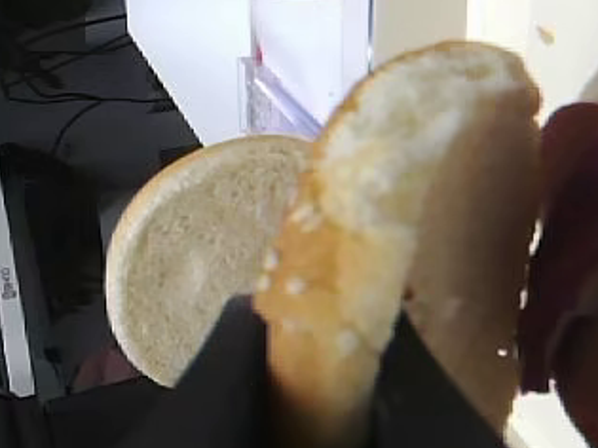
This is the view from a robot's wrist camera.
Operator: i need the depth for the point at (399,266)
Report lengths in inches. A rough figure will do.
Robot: 4 in
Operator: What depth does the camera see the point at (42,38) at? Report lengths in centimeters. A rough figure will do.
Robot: 279 cm
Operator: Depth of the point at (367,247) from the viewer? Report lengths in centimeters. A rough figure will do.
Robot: 9 cm
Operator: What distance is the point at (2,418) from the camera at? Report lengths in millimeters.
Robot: 468 mm
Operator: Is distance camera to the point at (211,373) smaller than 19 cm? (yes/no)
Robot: yes
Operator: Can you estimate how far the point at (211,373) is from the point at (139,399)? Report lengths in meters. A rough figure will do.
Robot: 0.41 m
